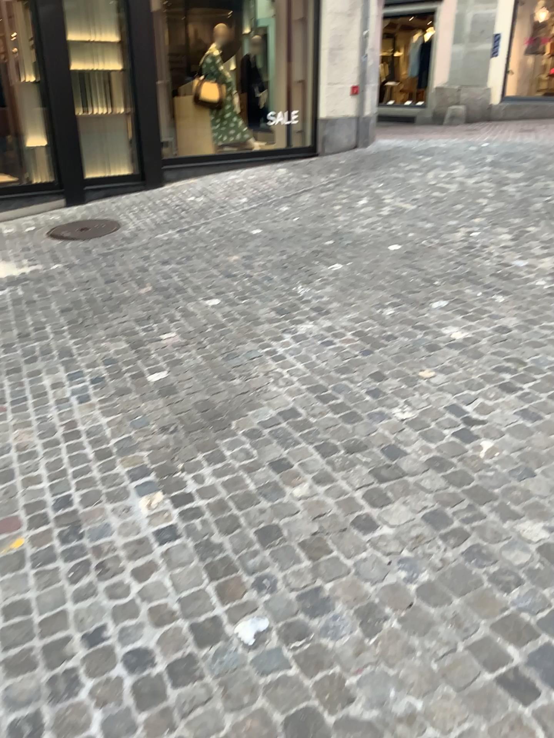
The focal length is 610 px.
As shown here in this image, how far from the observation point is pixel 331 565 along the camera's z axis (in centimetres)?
192

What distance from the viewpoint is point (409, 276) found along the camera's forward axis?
13.8 ft

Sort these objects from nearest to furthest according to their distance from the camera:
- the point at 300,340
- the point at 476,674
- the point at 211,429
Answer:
the point at 476,674
the point at 211,429
the point at 300,340

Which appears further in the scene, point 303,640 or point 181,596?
point 181,596

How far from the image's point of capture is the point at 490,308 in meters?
3.59

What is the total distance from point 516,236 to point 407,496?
327 cm

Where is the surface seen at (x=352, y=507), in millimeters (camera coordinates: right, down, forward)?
(268, 515, 2154)

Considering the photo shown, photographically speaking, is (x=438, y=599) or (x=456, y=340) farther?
(x=456, y=340)

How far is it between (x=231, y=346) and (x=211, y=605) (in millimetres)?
1867

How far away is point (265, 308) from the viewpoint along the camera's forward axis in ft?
13.0

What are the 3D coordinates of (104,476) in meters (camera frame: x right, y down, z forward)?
(-0.69, 0.46, 2.48)

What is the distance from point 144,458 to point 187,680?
1.10 metres

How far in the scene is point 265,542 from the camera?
2043mm

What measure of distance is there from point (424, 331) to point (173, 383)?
55.0 inches

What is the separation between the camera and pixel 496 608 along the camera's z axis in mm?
1707

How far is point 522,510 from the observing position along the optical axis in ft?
6.72

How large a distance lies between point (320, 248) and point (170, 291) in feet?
4.28

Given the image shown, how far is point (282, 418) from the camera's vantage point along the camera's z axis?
2.74 metres

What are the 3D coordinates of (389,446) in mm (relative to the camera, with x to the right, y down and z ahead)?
(455, 344, 2453)

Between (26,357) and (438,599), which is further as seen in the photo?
(26,357)

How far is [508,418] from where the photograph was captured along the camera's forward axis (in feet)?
8.31

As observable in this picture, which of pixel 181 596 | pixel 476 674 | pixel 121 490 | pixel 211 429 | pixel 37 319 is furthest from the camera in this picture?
pixel 37 319

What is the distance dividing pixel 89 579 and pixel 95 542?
17cm
